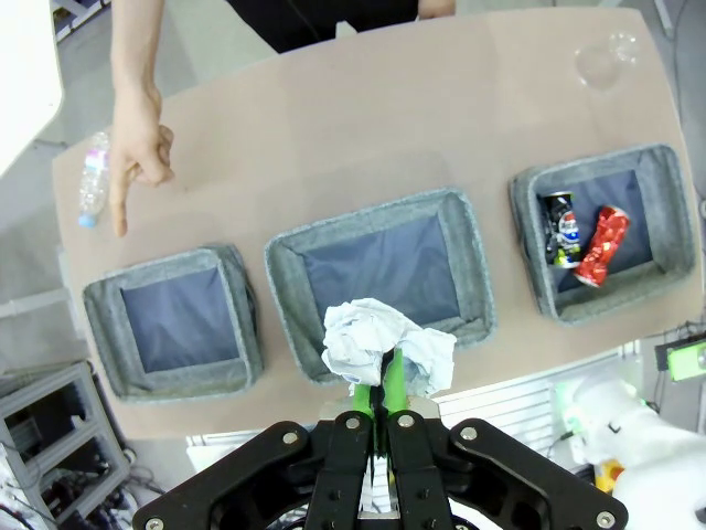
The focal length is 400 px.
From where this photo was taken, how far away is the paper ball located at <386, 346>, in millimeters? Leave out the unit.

138

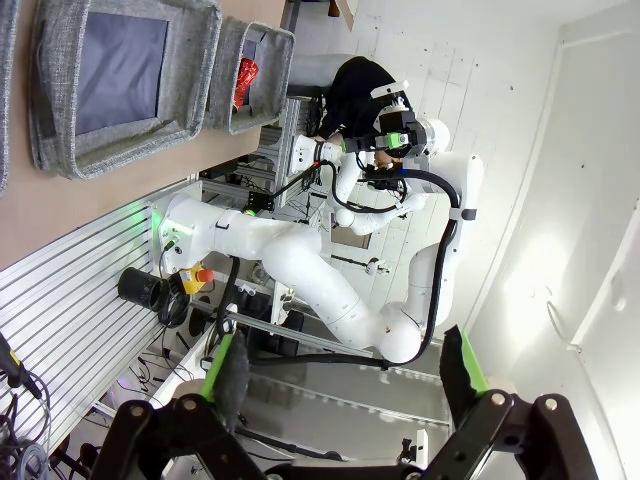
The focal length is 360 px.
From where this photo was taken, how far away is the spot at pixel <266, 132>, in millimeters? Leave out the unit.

2067

